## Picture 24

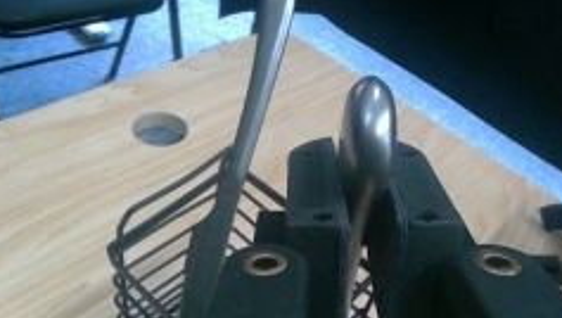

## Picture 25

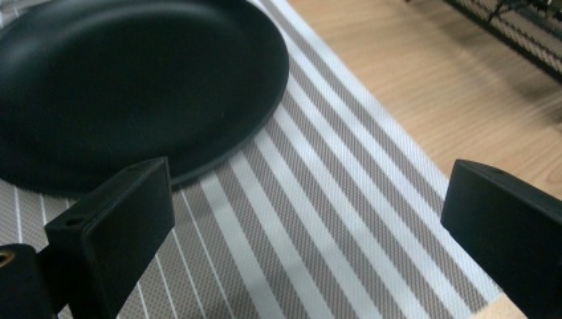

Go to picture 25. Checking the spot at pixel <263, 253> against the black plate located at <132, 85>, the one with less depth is the spot at pixel <263, 253>.
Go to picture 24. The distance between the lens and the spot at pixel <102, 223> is 0.393 metres.
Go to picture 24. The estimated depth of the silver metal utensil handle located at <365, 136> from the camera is 0.084 metres.
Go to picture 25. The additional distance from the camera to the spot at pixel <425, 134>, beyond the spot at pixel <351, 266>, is 0.052 metres.
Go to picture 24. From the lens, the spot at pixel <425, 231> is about 0.076 metres away.
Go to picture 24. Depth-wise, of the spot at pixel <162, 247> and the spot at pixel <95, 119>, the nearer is the spot at pixel <162, 247>.
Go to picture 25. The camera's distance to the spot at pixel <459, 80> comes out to 0.250 metres.
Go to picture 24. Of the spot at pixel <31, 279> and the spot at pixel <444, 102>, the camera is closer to the spot at pixel <31, 279>.
